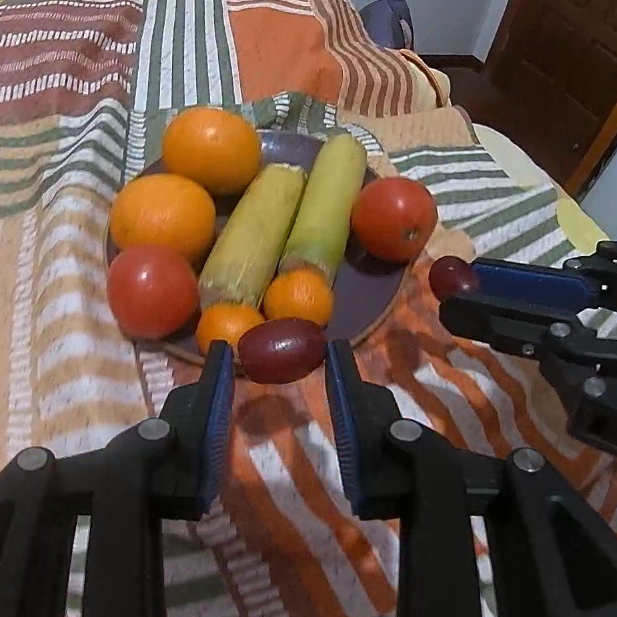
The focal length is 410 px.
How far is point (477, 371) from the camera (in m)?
0.20
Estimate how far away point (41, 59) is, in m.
0.32
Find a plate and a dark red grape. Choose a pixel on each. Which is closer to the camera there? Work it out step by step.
Plate: at (365, 302), depth ≈ 23.2 cm
Dark red grape: at (282, 350), depth ≈ 11.8 cm
Comparison: 11.8 < 23.2
Closer to the camera: dark red grape
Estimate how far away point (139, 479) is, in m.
0.06
